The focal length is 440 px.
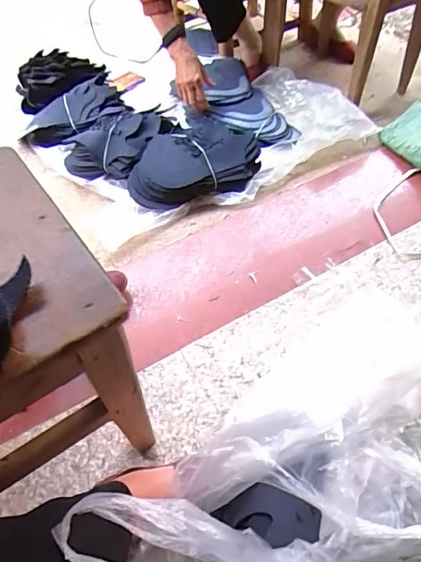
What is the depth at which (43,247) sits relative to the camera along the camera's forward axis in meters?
0.365

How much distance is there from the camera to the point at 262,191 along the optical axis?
0.975 m

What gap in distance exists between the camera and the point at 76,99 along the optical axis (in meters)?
1.183

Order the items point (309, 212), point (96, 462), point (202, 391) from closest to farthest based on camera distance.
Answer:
point (96, 462)
point (202, 391)
point (309, 212)

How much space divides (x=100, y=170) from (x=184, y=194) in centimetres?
23.1

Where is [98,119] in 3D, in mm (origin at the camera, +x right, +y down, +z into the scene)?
(-282, -406, 1104)

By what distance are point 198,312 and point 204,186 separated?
29.0cm

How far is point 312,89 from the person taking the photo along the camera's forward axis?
3.844 ft

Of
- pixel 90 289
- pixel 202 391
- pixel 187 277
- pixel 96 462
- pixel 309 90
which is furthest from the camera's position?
pixel 309 90

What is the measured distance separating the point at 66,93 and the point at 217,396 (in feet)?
2.966

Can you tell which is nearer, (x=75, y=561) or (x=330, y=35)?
(x=75, y=561)

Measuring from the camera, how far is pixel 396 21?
1.536 metres

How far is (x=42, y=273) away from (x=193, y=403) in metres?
0.428

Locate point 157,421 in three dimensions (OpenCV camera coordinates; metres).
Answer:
(-0.085, 0.226, 0.695)

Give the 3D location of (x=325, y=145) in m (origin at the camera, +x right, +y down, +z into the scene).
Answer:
(0.274, -0.322, 1.052)

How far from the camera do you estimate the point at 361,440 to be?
529 millimetres

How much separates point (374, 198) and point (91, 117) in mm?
712

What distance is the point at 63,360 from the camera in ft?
1.064

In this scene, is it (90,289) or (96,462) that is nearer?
(90,289)

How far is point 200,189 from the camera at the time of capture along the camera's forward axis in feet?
3.087

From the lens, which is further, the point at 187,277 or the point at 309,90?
the point at 309,90

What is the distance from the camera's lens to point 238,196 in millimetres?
963

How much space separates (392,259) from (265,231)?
255 millimetres
